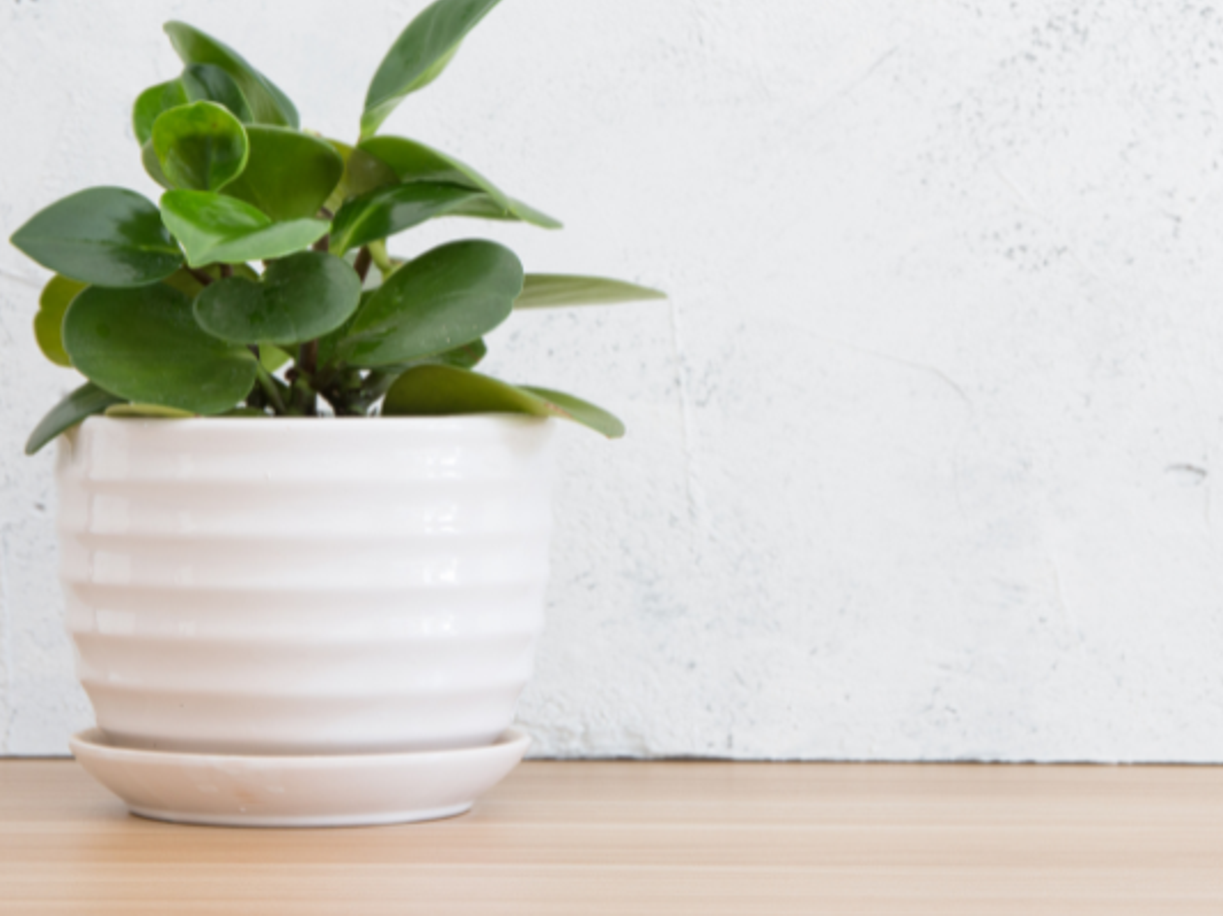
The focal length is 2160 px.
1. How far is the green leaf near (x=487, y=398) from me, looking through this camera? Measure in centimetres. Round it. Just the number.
65
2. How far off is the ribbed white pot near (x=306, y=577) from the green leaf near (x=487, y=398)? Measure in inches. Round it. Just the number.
3
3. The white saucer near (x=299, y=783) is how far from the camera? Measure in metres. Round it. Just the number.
0.62
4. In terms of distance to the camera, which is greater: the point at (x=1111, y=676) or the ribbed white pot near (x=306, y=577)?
point at (x=1111, y=676)
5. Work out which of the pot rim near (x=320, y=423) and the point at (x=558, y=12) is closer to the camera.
pot rim near (x=320, y=423)
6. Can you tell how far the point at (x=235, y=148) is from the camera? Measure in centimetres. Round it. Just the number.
61
